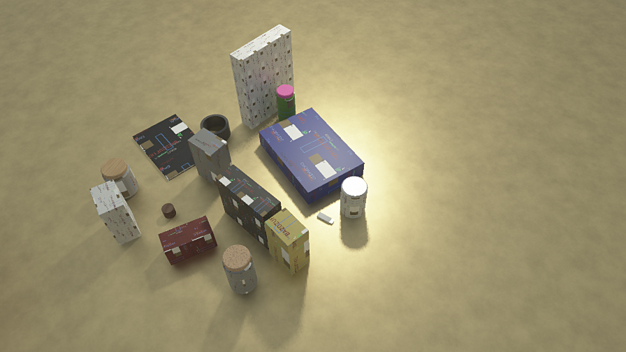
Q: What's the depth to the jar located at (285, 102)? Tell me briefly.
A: About 1.46m.
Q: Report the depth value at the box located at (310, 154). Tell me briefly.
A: 1.38m.
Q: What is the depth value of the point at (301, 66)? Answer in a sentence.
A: The camera is 1.74m from the point at (301, 66).
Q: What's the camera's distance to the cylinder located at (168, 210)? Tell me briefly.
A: Somewhere near 1.30m.
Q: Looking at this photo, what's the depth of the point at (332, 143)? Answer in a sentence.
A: It's roughly 1.41m from the lens.
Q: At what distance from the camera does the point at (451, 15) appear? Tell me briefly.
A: Around 1.94m.
